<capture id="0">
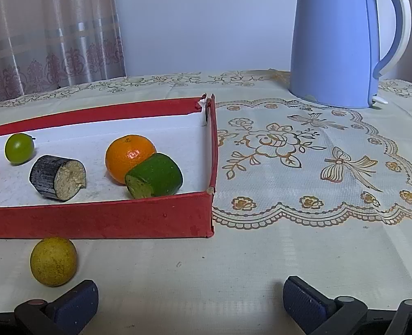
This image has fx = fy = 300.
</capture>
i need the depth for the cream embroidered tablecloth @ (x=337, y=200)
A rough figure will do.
It's 0.22 metres away.

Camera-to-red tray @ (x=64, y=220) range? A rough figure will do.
Close to 0.18 metres.

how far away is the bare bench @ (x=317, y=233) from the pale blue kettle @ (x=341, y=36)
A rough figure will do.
It comes to 0.33 metres.

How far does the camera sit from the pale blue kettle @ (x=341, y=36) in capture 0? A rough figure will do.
Close to 0.39 metres.

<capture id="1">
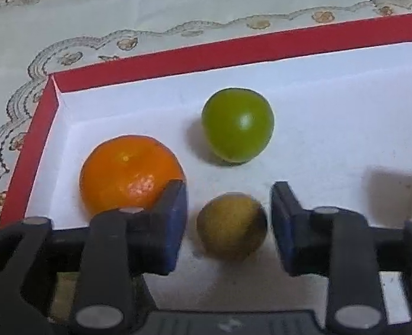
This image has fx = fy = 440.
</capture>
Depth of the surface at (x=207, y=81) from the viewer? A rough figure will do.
That's 0.24 metres.

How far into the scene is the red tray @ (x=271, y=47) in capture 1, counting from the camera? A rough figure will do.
0.24 metres from the camera.

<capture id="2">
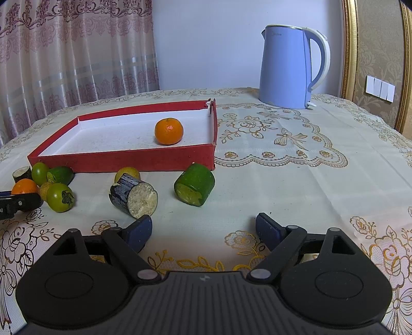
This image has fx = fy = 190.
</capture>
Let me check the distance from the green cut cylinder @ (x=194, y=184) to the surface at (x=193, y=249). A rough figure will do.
Approximately 0.05 metres.

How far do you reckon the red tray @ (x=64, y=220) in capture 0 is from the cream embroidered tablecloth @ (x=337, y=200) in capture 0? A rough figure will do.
About 0.20 metres, straight-line.

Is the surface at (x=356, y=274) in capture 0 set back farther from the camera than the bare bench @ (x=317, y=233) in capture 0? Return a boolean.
false

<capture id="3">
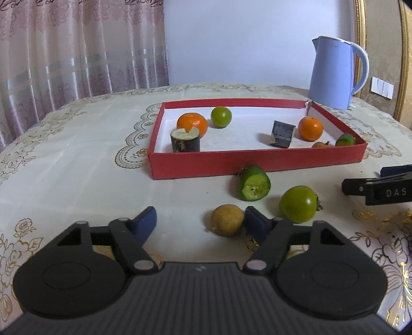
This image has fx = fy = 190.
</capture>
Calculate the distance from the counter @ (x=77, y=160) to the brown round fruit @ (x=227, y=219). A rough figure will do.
The distance is about 0.23 metres.

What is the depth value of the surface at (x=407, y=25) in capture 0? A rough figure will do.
0.33 metres.

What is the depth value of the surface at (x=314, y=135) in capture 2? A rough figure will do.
It's roughly 0.30 metres from the lens.

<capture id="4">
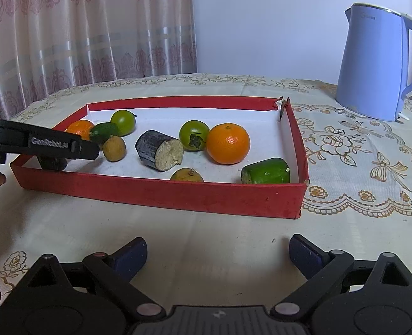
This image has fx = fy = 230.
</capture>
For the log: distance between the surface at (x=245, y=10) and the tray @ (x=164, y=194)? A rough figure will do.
Approximately 1.13 metres.

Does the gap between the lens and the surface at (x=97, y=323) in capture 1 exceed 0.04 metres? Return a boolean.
true

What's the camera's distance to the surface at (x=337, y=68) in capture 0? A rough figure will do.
About 0.41 metres from the camera.

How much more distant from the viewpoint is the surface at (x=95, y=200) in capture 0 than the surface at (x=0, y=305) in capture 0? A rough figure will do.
By about 0.09 metres.

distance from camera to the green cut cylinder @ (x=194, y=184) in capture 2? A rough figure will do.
The depth is 0.16 metres.

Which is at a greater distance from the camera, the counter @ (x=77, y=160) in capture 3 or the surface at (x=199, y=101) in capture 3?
The surface at (x=199, y=101) in capture 3 is farther.

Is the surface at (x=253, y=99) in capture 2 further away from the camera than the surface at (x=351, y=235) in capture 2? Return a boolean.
true

